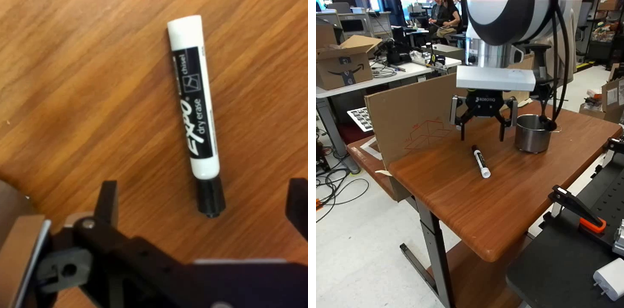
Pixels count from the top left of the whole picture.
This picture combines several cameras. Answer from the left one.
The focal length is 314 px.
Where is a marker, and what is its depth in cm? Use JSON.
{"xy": [194, 102], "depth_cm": 18.7}
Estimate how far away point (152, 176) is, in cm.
21.2
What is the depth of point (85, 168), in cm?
20.6
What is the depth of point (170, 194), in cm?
21.7
